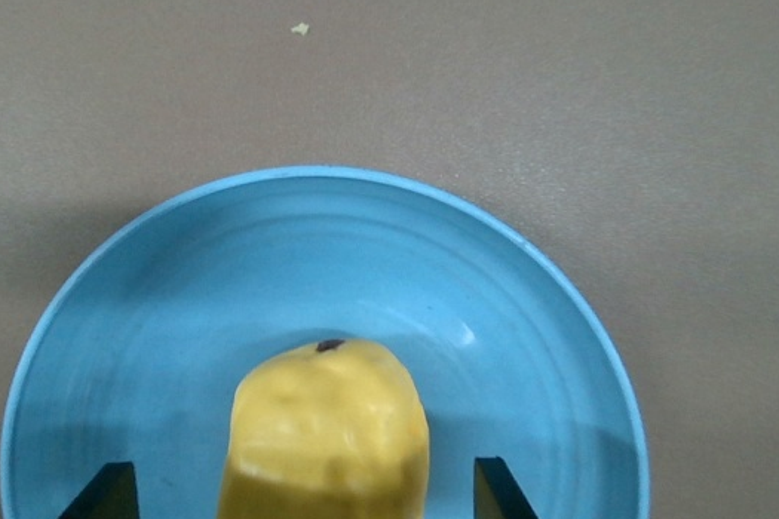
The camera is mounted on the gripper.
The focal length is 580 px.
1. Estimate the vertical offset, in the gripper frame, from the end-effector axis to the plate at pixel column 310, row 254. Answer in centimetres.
Shift 6.2cm up.
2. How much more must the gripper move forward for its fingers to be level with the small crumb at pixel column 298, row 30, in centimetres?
3.6cm.
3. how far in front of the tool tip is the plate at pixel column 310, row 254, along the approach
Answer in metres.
About 0.025m.
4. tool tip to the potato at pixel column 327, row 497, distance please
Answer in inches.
It's 0.9in.
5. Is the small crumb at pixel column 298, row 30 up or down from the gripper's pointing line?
You'd move up.
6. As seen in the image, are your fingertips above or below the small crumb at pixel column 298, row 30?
In the image, the fingertips are below the small crumb at pixel column 298, row 30.
